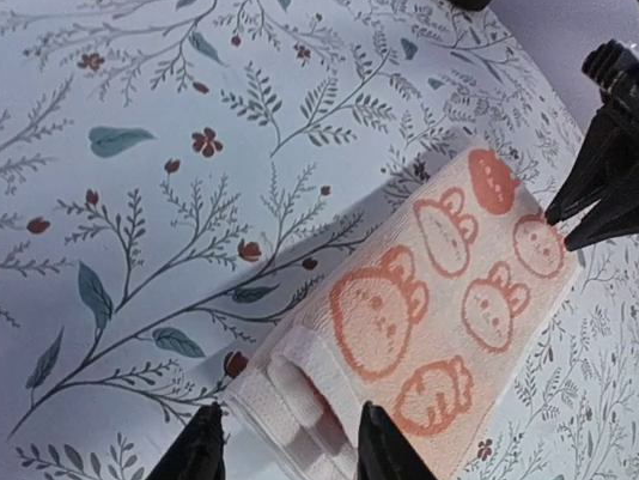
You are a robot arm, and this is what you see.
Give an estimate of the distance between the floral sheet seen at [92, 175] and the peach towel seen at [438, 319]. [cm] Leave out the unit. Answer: 18.3
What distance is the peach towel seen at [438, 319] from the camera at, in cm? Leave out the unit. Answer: 20.4
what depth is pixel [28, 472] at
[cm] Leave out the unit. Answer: 11.0
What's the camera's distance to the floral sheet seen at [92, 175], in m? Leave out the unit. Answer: 0.163
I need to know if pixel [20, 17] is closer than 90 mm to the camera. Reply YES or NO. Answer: NO
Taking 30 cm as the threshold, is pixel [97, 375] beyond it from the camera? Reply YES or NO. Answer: NO
